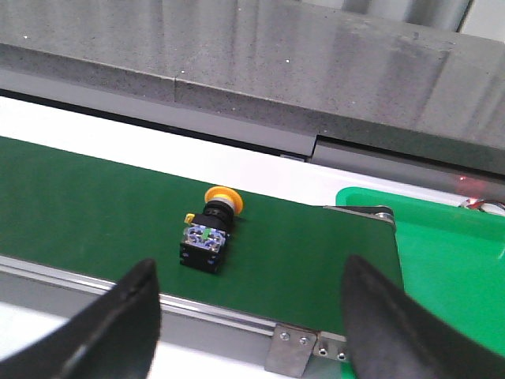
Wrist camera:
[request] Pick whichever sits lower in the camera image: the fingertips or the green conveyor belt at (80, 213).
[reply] the fingertips
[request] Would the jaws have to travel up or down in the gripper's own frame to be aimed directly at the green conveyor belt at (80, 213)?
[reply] down
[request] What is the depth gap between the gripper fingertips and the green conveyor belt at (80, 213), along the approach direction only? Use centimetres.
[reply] approx. 23.1 centimetres
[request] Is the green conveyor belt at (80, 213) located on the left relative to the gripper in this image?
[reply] yes
